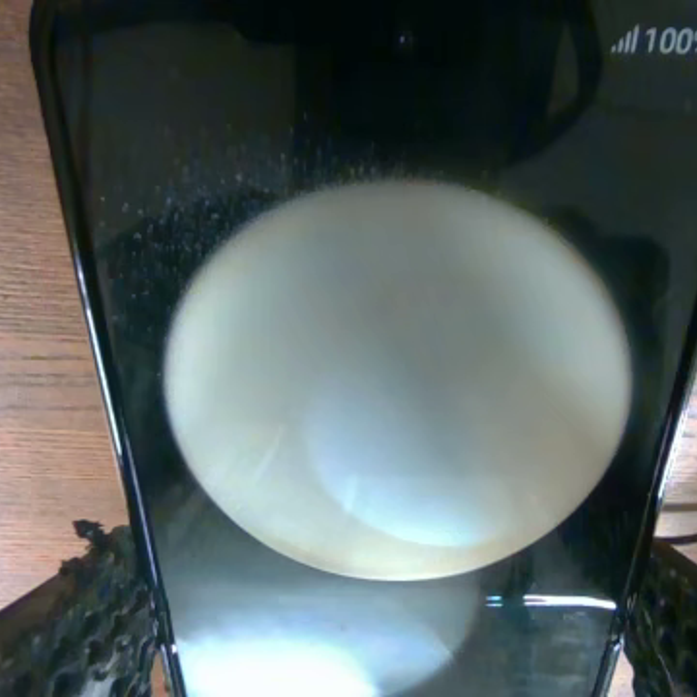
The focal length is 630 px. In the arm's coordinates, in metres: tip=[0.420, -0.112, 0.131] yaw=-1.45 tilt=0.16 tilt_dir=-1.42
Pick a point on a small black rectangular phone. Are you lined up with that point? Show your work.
Small black rectangular phone: at (577, 107)
Spot straight below the gripper: (397, 572)
Offset right in the picture: about 0.018 m
Offset up in the picture: about 0.066 m
Picture right, in the arm's axes = (cos(yaw), sin(yaw)) = (cos(-1.45), sin(-1.45)) = (0.121, -0.993)
Picture up, in the arm's axes = (-sin(yaw), cos(yaw)) = (0.993, 0.121)
Move = offset right * picture right + offset up * picture up = 0.018 * (0.121, -0.993) + 0.066 * (0.993, 0.121) = (0.068, -0.010) m
Goal = tip + move = (0.420, -0.112) + (0.068, -0.010) = (0.488, -0.122) m
Length of the move = sqrt(0.068^2 + (-0.010)^2) = 0.069 m
Lined up (within 0.02 m)? 0.069 >= 0.02, so no
